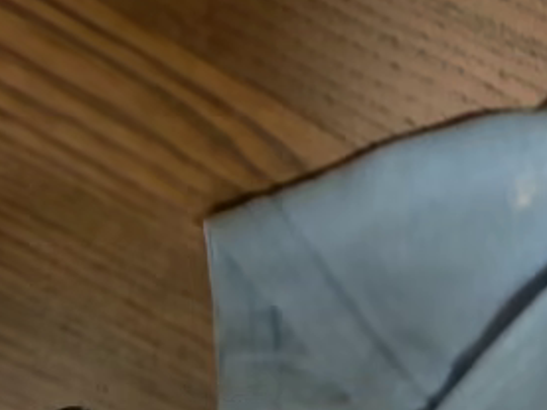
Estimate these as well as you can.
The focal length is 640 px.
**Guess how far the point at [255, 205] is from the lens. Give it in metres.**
0.162 m.

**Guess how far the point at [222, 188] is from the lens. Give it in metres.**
0.162 m.

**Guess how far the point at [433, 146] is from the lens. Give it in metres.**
0.157 m.

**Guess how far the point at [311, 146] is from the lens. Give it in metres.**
0.159 m.

